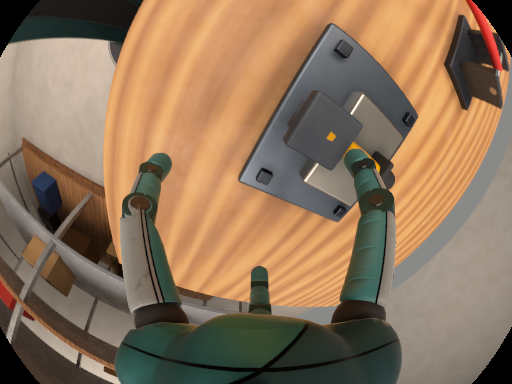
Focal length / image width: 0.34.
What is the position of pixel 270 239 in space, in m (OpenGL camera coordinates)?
(0.025, -0.083, -0.296)

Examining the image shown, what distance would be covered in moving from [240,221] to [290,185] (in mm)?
101

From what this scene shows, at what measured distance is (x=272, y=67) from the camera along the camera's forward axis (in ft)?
0.486

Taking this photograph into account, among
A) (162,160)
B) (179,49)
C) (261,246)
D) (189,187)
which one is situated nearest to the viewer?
(162,160)

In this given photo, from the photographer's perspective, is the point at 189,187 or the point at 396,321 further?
the point at 396,321

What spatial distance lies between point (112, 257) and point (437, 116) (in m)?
1.858

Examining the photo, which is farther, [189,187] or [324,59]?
[189,187]

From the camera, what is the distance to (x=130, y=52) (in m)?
0.118

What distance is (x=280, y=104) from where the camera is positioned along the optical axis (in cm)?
16.1

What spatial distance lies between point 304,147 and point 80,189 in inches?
72.90

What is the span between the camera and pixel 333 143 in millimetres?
129

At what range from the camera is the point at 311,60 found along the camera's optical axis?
0.432 feet

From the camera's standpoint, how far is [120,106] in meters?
0.155

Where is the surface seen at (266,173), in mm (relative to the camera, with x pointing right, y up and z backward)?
(12, 21, -194)

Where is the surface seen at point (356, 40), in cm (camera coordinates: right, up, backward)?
(11.5, 17.3, -12.1)

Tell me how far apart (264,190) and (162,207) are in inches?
6.45

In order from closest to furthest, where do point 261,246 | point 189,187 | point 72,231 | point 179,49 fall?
point 179,49
point 189,187
point 261,246
point 72,231

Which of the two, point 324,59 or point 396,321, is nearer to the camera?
point 324,59

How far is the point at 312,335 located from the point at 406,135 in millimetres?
274

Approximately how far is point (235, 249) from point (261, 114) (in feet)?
0.777

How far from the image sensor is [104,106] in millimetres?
750

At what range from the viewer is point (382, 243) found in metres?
0.051

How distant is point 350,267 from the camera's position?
5.5 centimetres
